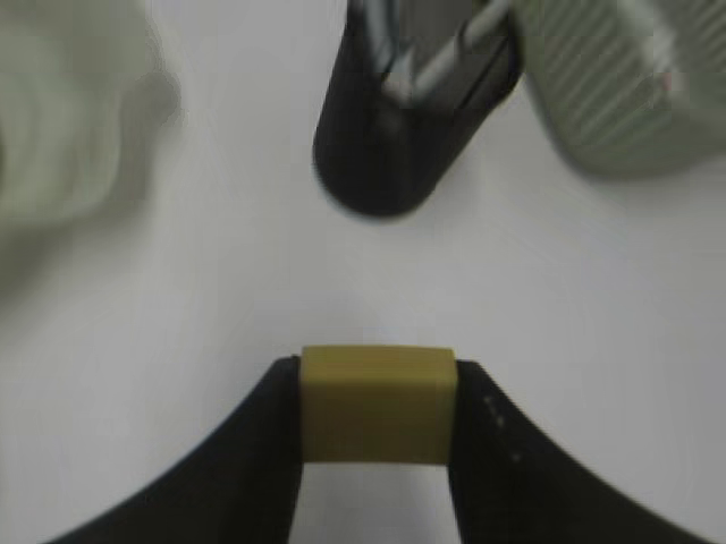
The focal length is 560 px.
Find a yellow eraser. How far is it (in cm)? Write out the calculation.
Position in the image: (377, 421)
Edges: (301, 403), (454, 405)
Size in pixels = sqrt((454 - 301)**2 + (405 - 403)**2) = 153 px
True size ~ 2.9 cm
Depth = focal length * true size / size in pixels = 560 * 2.9 / 153 = 10.6 cm
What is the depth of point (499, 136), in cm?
36.5
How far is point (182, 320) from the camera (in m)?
0.278
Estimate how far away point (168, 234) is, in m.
0.291
